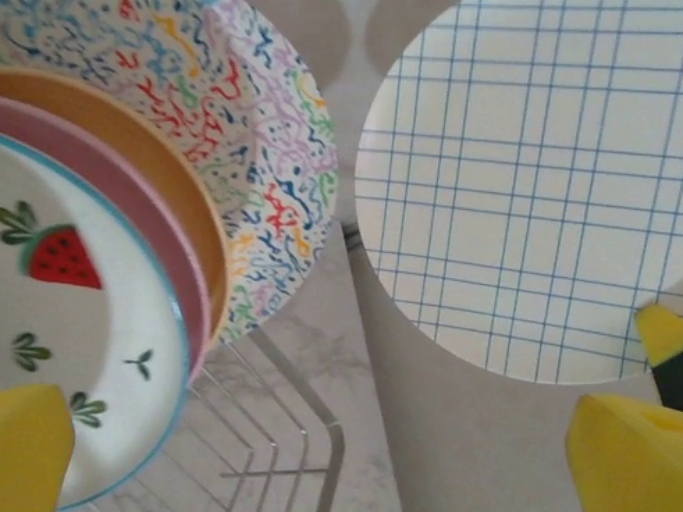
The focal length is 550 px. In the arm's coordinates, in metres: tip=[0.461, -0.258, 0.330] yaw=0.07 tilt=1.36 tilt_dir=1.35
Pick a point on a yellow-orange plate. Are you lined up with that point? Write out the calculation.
Yellow-orange plate: pixel (157, 160)
Where the gripper would land if lowered vertically: left of the picture
Error right in the picture ~ 0.013 m
Error up in the picture ~ 0.151 m
Picture right, in the arm's axes = (cos(yaw), sin(yaw)) = (cos(0.07), sin(0.07)) = (0.998, 0.070)
Picture up, in the arm's axes = (-sin(yaw), cos(yaw)) = (-0.070, 0.998)
Move = error right * picture right + error up * picture up = 0.013 * (0.998, 0.070) + 0.151 * (-0.070, 0.998) = (0.002, 0.152) m
New position = tip + move = (0.461, -0.258) + (0.002, 0.152) = (0.463, -0.106) m
Distance to move = sqrt(0.002**2 + 0.152**2) = 0.152 m
Lined up (within 0.02 m)? 0.152 >= 0.02, so no
